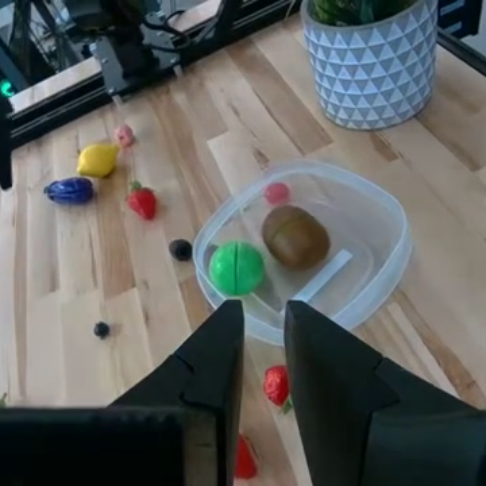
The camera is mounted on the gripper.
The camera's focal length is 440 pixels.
Question: If a scanner read the photo column by column starting from the left, which would it reach first: the strawberry seen at (x=142, y=197) or the green ball?
Answer: The strawberry

Question: If the picture stays fixed, which way must the frame move to put the strawberry seen at (x=142, y=197) in the centre, right or left?
Answer: Left

